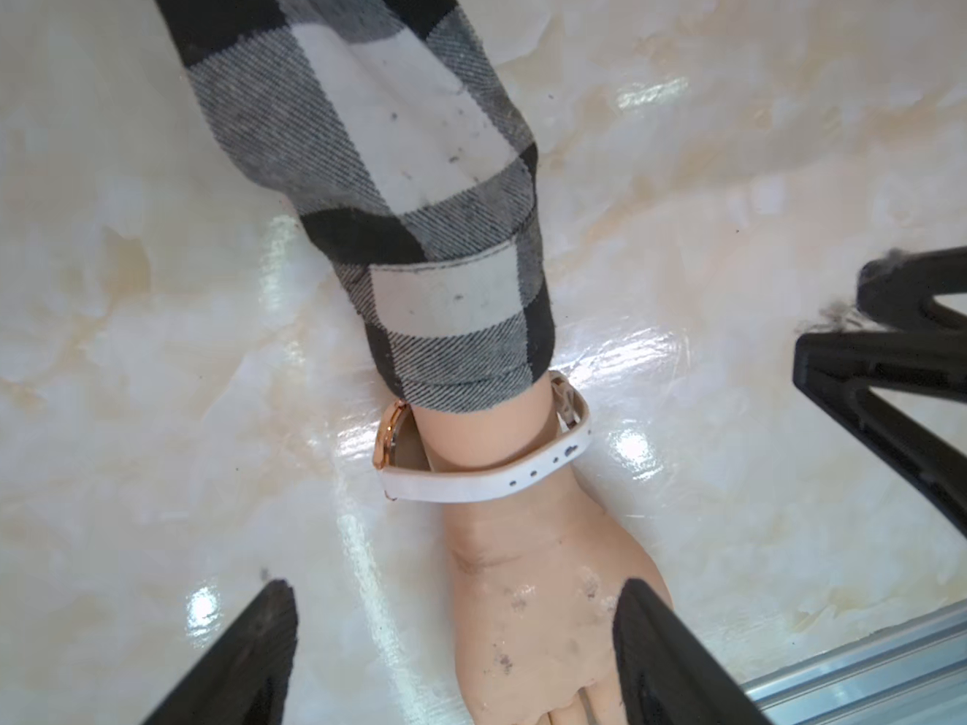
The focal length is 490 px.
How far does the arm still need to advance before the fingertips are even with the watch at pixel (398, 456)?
6.1 centimeters
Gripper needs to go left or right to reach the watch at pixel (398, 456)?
left
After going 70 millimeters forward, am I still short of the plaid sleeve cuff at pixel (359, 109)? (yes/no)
no
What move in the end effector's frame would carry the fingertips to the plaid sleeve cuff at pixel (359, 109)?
2.1 centimeters to the left, then 8.0 centimeters up, then 4.3 centimeters forward
